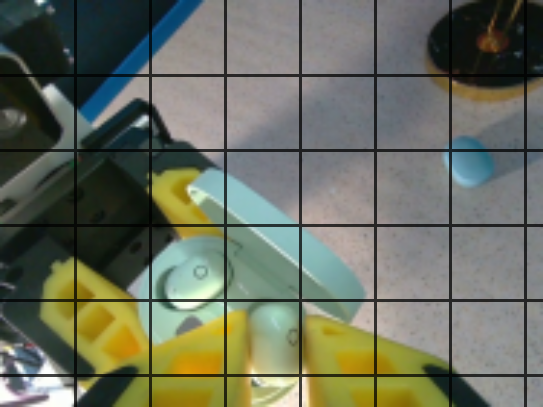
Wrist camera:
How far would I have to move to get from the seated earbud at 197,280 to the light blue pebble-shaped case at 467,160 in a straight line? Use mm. 362mm.
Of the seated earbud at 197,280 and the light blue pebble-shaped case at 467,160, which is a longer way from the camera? The light blue pebble-shaped case.
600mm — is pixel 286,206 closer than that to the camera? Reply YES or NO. YES.
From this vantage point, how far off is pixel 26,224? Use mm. 114mm.
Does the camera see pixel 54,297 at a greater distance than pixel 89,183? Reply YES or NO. NO.
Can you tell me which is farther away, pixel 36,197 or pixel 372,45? Pixel 372,45.
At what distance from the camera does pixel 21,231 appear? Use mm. 113mm.
